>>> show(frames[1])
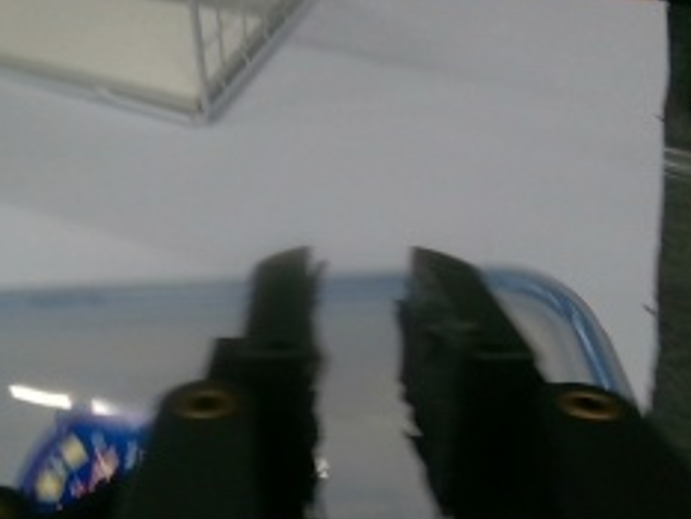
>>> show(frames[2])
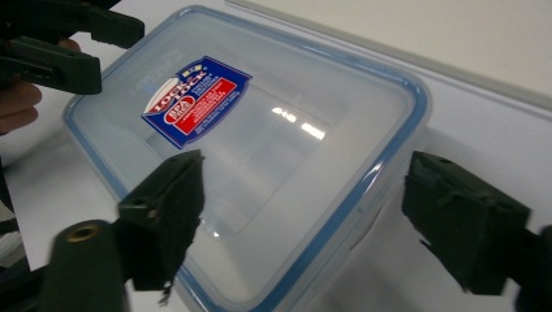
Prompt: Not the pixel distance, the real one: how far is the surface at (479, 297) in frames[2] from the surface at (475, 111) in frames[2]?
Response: approximately 0.108 m

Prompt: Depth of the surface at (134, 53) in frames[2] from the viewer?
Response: approximately 0.202 m

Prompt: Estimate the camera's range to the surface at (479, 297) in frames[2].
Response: approximately 0.124 m

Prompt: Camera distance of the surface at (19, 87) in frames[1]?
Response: approximately 0.329 m

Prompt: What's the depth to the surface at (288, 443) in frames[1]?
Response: approximately 0.078 m

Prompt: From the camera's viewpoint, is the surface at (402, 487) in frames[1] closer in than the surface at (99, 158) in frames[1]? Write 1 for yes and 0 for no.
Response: 1

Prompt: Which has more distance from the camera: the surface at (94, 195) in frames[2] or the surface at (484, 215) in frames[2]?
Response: the surface at (94, 195) in frames[2]

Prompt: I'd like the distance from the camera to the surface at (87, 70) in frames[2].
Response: approximately 0.158 m

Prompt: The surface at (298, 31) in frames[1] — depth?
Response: approximately 0.374 m

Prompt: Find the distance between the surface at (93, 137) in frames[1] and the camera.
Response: approximately 0.304 m

